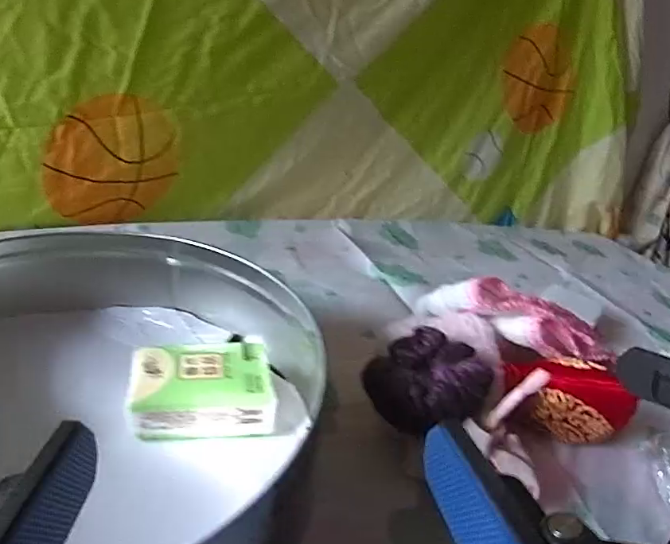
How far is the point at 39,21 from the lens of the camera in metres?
0.356

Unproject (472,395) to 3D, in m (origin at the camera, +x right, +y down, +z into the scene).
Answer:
(0.063, 0.054, 0.208)

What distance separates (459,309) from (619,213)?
58.9 cm

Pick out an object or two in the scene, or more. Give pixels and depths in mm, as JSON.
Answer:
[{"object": "round metal tin", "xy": [241, 518], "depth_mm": 112}, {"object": "green tissue pack", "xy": [205, 394], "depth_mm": 209}, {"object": "green-and-cream cloth", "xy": [114, 17], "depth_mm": 385}]

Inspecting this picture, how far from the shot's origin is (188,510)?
0.582 feet

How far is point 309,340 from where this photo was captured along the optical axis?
0.684 feet

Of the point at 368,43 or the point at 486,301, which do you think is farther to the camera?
the point at 368,43

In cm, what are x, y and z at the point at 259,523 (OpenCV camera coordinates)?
(-1.9, 7.0, 12.2)

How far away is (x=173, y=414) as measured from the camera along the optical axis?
0.668 feet

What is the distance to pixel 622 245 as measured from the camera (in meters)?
0.682

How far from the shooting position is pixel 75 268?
29.5cm

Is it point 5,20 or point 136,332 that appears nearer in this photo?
point 136,332

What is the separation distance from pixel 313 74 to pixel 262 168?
11.9 cm

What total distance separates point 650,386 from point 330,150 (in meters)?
0.450

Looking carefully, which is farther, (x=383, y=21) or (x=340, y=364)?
(x=383, y=21)

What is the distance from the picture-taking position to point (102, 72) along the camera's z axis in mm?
403

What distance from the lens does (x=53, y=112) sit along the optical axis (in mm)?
401

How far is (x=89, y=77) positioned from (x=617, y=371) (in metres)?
0.476
